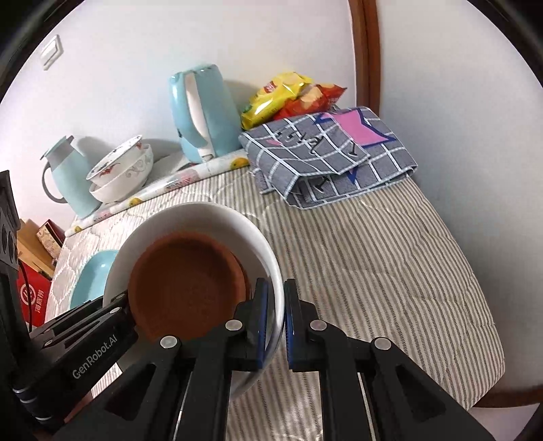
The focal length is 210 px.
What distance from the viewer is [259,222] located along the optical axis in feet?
1.005

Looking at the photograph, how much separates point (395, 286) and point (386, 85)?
1.664 ft

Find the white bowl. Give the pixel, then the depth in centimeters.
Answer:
[204,217], 13.0 centimeters

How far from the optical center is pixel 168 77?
0.357 meters

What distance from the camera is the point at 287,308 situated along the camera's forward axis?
0.091 meters

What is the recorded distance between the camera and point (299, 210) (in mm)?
306

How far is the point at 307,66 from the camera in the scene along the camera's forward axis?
1.362 feet

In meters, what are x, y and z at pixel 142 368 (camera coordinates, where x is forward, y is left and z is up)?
(0.049, 0.046, -0.047)

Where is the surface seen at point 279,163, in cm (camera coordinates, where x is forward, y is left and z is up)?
(27.4, -0.5, 9.2)

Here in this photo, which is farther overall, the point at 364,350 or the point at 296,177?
the point at 296,177

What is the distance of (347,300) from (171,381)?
204 millimetres

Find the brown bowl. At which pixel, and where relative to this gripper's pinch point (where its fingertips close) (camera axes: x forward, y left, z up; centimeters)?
(187,285), offset (-0.6, 5.9, 0.2)

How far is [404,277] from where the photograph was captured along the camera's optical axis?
21.9 centimetres

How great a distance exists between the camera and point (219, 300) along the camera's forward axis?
122mm

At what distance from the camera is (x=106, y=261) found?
284mm

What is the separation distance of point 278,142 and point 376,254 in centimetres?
23.4

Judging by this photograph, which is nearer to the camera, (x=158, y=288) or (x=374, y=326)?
(x=158, y=288)

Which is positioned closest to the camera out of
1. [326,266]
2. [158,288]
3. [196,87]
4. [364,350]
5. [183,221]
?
[364,350]

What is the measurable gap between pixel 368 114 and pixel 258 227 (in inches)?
12.17
